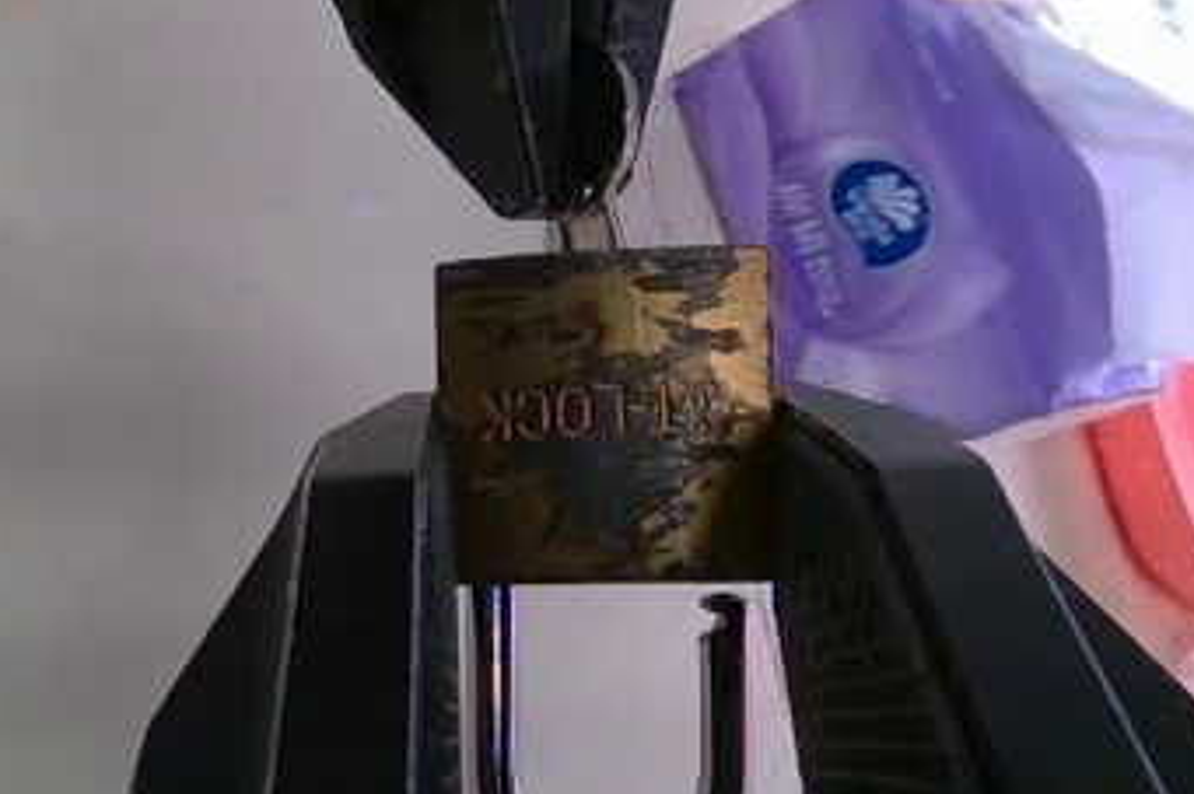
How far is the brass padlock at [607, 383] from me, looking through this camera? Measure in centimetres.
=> Roughly 9.5 centimetres.
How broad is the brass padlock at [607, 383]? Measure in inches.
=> Just about 0.9 inches.
